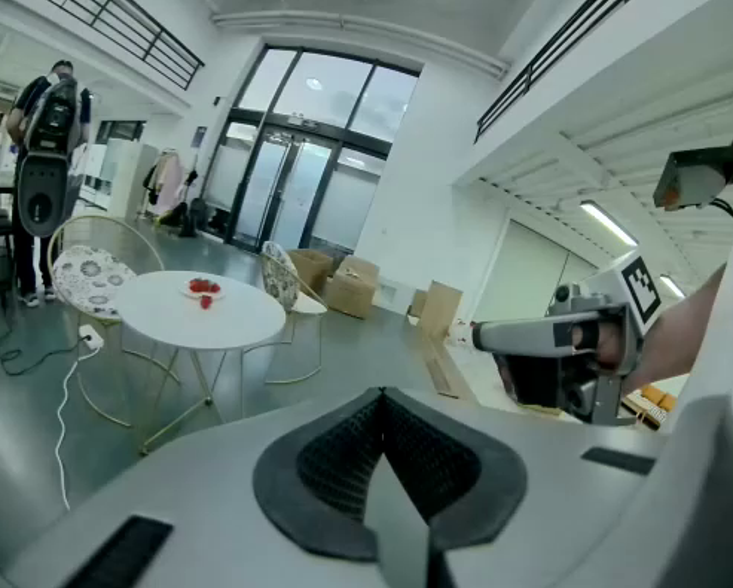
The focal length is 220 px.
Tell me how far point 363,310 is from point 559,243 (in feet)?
13.63

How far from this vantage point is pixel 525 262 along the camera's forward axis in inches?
147.10

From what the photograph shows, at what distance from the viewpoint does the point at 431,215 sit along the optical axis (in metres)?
3.58

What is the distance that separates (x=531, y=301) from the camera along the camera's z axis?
388.5 centimetres

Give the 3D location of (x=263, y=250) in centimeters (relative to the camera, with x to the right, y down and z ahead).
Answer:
(-58.7, -24.1, 121.2)

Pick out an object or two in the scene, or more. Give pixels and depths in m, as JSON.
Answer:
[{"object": "table", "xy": [234, 323], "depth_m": 0.551}]

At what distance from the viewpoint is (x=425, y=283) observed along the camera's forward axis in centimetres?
383.2

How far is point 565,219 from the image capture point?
319.0 cm

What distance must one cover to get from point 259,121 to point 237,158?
874 mm

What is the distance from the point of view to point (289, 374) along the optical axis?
1.45m

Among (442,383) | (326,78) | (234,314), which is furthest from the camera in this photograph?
(326,78)

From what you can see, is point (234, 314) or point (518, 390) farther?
point (234, 314)

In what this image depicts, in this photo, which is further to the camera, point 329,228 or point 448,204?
point 329,228

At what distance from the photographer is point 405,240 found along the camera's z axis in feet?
12.12

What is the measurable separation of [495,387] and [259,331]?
3.09 m

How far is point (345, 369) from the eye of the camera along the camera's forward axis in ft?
5.78

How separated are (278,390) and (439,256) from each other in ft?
10.76

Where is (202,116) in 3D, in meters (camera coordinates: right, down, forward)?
(-3.427, -3.562, 3.270)
